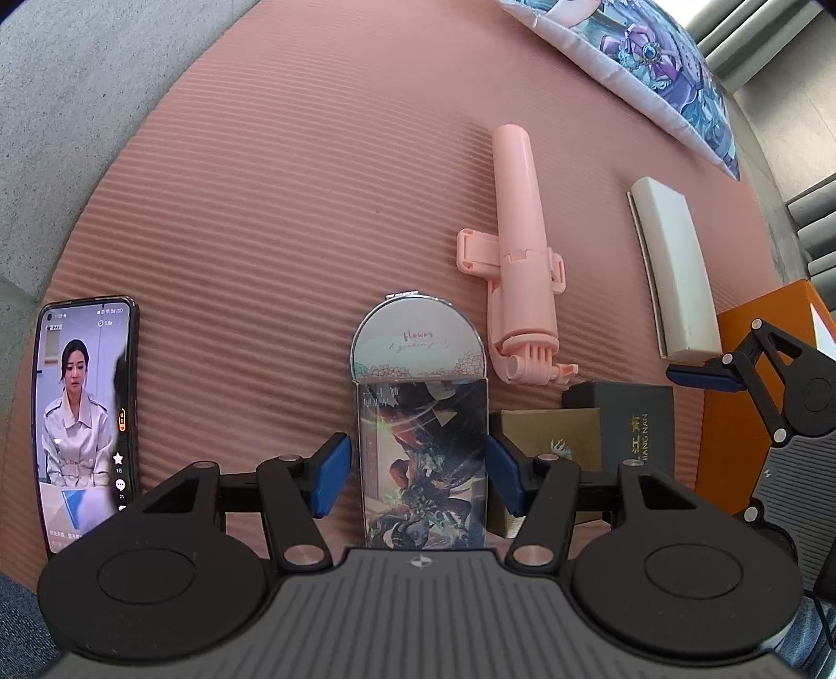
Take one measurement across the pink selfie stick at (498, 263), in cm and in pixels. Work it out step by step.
Physical size ~ 5.1 cm
Endpoints: (465, 273), (551, 249)
Apparent size = sqrt((551 - 465)**2 + (273 - 249)**2) = 89 px
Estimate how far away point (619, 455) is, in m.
0.183
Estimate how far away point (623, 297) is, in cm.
26.6
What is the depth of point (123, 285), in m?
0.171
